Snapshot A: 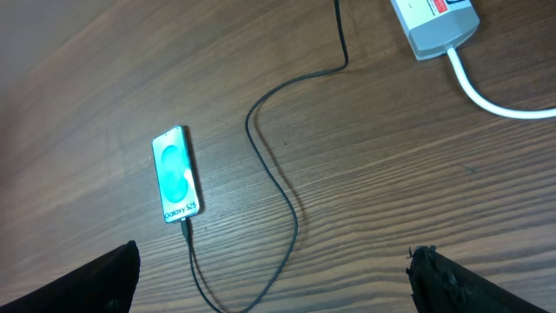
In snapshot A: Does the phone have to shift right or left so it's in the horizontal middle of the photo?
right
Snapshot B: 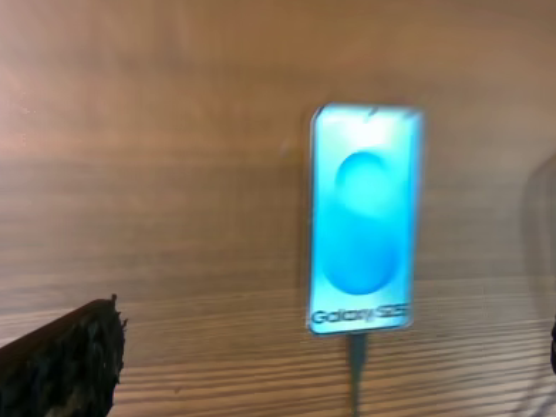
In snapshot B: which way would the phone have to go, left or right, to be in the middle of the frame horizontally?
left
